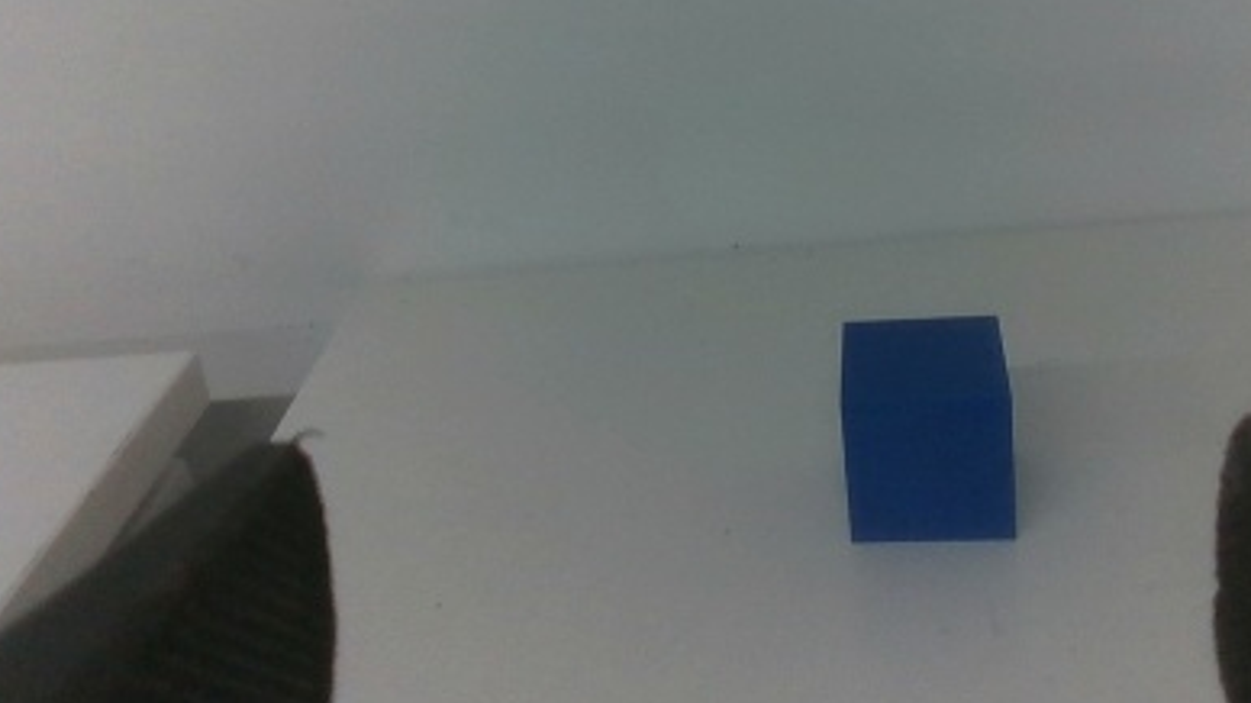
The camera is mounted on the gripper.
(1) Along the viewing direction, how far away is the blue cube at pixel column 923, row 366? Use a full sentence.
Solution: The z-distance from the camera to the blue cube at pixel column 923, row 366 is 44.5 centimetres.
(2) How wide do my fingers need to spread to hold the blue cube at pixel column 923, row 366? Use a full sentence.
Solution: The physical width of the blue cube at pixel column 923, row 366 comes out to 4.9 centimetres.
